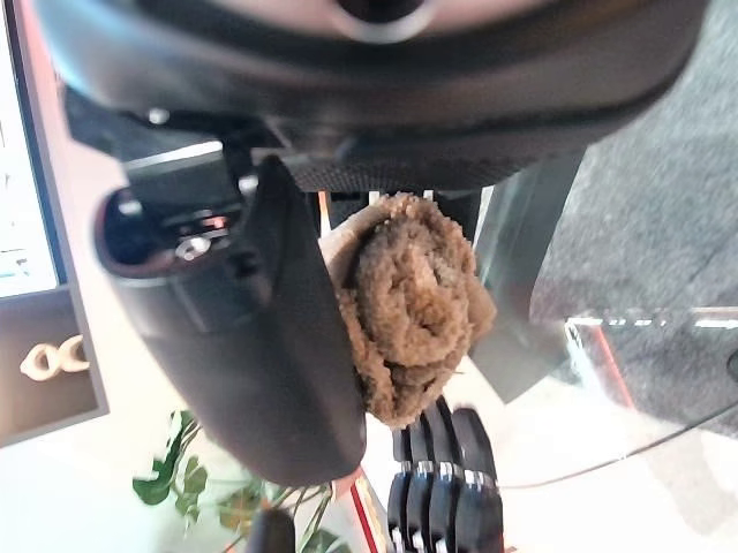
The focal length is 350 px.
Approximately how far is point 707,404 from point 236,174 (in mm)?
732

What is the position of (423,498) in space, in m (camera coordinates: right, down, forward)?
(0.035, 0.127, 0.208)

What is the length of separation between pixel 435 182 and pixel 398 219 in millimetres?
23

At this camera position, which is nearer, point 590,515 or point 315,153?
point 315,153

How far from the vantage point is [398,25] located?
4.1 cm

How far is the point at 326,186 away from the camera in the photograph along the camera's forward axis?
8.4 centimetres

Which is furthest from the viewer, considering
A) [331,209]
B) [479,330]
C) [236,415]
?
[331,209]

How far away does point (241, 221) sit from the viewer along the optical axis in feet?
0.192

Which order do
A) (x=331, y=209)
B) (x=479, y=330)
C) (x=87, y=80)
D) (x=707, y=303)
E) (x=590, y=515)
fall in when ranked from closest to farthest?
(x=87, y=80) → (x=479, y=330) → (x=331, y=209) → (x=707, y=303) → (x=590, y=515)

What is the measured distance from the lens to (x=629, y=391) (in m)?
0.600

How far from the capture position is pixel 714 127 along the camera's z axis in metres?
0.461

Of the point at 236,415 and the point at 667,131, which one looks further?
the point at 667,131

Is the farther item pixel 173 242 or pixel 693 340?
pixel 693 340

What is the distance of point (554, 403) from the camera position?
725 mm

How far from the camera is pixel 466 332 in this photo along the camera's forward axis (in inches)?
3.83

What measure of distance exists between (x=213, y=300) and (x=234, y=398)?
2.6 cm

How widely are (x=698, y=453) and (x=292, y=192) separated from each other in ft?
2.675

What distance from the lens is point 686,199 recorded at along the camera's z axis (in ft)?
1.634

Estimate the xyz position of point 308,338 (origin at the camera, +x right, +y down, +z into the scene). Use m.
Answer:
(-0.012, 0.011, 0.075)

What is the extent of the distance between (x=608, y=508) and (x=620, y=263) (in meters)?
0.530

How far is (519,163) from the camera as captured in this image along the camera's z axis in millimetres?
64

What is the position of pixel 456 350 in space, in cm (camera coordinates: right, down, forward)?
(2.6, 1.8, 9.8)

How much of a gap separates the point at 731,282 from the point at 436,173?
0.634 meters
